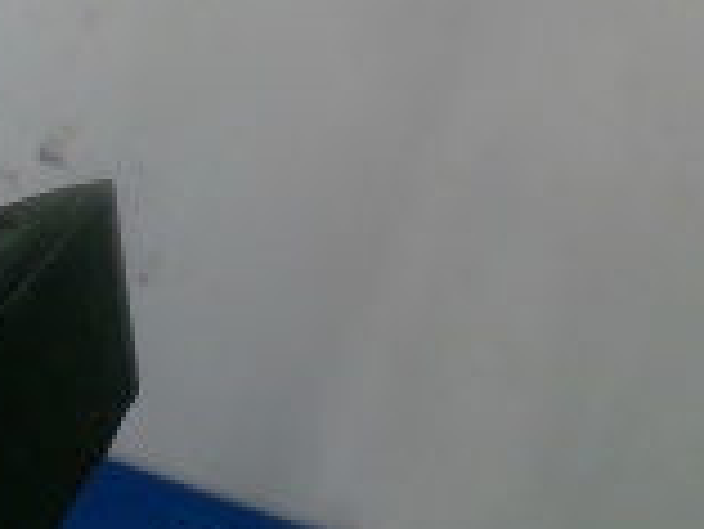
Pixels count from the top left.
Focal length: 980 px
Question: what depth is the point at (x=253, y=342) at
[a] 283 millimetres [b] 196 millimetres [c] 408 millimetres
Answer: [a] 283 millimetres

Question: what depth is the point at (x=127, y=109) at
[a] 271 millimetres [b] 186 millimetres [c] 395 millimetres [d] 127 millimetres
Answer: [a] 271 millimetres

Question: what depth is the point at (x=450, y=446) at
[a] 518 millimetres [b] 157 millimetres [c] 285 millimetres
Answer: [c] 285 millimetres

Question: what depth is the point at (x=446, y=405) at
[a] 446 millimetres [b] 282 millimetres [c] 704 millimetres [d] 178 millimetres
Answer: [b] 282 millimetres

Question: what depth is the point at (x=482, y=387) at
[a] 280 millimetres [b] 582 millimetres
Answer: [a] 280 millimetres

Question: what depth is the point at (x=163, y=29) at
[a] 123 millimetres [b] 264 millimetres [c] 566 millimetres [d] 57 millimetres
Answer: [b] 264 millimetres

